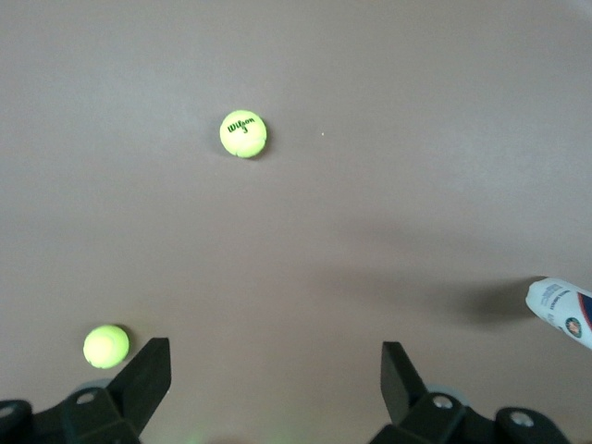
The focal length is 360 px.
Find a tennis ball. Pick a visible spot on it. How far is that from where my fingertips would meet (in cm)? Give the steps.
Where the fingertips would meet: at (276, 361), depth ≈ 16.4 cm
Tennis ball: at (243, 133), depth ≈ 51.1 cm
Ahead = object depth - fingertip depth = 51.1 - 16.4 = 34.7 cm
Right of the fingertips ≈ -6.8 cm
Down from the fingertips ≈ -19.4 cm
Distance = √(ahead² + right² + down²) = √(34.7² + (-6.8)² + (-19.4)²) = 40.3 cm
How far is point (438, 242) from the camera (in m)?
0.605
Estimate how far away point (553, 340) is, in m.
0.638
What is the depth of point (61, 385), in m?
0.643
